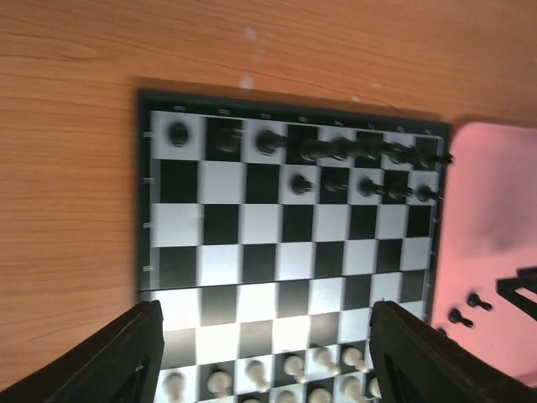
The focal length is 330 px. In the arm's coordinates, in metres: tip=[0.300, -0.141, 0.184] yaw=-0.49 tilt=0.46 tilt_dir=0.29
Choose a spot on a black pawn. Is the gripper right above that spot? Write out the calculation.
Black pawn: at (456, 316)
Spot straight below the gripper: (196, 227)
Error right in the image ~ 0.275 m
Error up in the image ~ -0.118 m
Image right, in the arm's axes = (cos(yaw), sin(yaw)) = (cos(-0.49), sin(-0.49)) = (0.882, -0.471)
Image up, in the arm's axes = (-sin(yaw), cos(yaw)) = (0.471, 0.882)
Move = error right * image right + error up * image up = 0.275 * (0.882, -0.471) + (-0.118) * (0.471, 0.882) = (0.187, -0.234) m
New position = tip + move = (0.300, -0.141) + (0.187, -0.234) = (0.487, -0.375) m
Length of the move = sqrt(0.187**2 + (-0.234)**2) = 0.300 m
Lined up (within 0.02 m)? 0.300 >= 0.02, so no
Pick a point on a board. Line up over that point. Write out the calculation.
Board: at (263, 273)
Spot straight below the gripper: (196, 227)
Error right in the image ~ 0.053 m
Error up in the image ~ -0.041 m
Image right, in the arm's axes = (cos(yaw), sin(yaw)) = (cos(-0.49), sin(-0.49)) = (0.882, -0.471)
Image up, in the arm's axes = (-sin(yaw), cos(yaw)) = (0.471, 0.882)
Move = error right * image right + error up * image up = 0.053 * (0.882, -0.471) + (-0.041) * (0.471, 0.882) = (0.027, -0.061) m
New position = tip + move = (0.300, -0.141) + (0.027, -0.061) = (0.327, -0.202) m
Length of the move = sqrt(0.027**2 + (-0.061)**2) = 0.067 m
Lined up already (within 0.02 m)? 0.067 >= 0.02, so no
